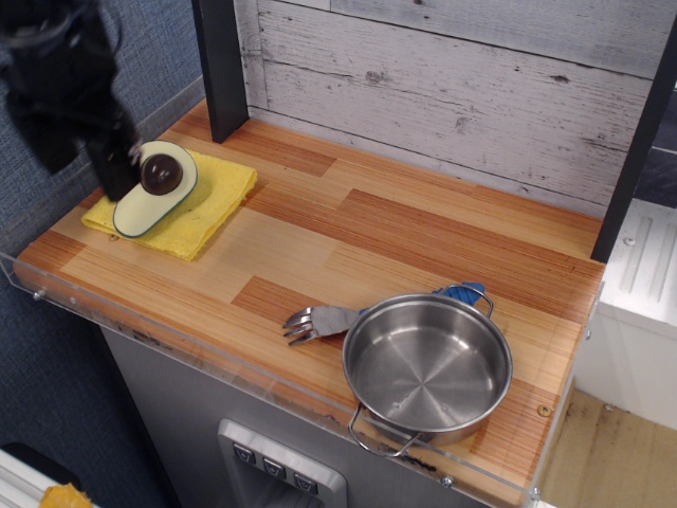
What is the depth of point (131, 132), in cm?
37.3
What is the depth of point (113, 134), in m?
0.36
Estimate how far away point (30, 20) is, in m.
0.32
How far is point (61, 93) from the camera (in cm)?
35.0
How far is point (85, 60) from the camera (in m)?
0.35
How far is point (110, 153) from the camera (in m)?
0.36
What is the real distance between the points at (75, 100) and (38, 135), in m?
0.06
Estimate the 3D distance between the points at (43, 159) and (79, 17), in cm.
10.7
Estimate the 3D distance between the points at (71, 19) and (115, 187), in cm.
9.6
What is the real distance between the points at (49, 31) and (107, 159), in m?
0.07
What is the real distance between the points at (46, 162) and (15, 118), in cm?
3.6
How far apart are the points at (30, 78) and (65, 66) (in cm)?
2.1
